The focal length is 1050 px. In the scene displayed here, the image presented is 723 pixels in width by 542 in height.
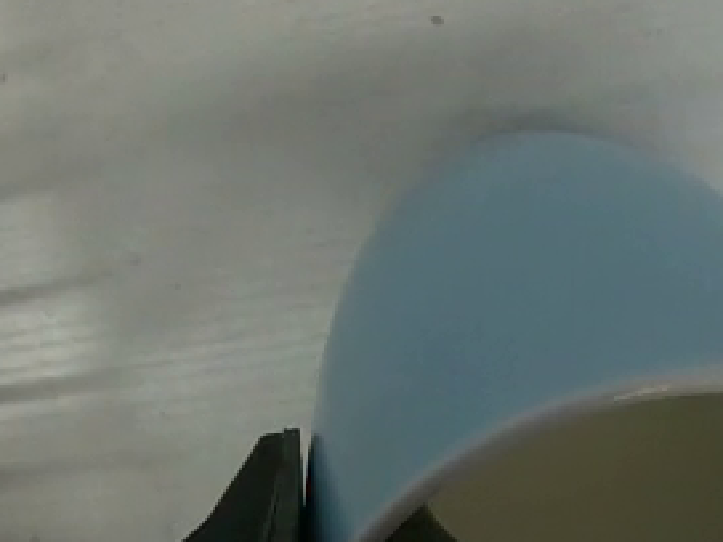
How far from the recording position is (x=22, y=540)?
0.833 feet

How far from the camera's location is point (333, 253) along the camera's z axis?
221mm

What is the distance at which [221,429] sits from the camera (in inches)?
9.38

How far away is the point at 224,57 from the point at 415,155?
0.141ft

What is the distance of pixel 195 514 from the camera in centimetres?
24.7

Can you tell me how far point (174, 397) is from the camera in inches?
9.31

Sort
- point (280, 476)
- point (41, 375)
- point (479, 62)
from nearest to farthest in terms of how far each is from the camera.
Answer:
point (280, 476)
point (479, 62)
point (41, 375)

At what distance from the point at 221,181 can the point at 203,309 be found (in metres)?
0.03

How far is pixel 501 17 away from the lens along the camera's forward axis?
0.20m

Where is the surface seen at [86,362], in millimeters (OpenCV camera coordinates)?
(-62, 21, 235)

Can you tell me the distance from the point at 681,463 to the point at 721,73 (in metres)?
0.08

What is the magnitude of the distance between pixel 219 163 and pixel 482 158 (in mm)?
56

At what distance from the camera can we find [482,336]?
113 mm

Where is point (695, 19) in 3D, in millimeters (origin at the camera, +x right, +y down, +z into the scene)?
(63, -48, 199)

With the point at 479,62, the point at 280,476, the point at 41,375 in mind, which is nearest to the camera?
the point at 280,476

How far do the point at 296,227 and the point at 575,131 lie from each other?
0.197 ft

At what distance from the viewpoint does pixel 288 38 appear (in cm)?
20.6

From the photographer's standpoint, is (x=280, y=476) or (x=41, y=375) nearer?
(x=280, y=476)

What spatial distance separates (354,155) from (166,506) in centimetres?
9.7

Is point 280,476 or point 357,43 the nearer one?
point 280,476

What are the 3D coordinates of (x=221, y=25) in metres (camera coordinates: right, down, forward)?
(-0.028, -0.048, 0.206)

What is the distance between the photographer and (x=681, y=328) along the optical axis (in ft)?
0.34
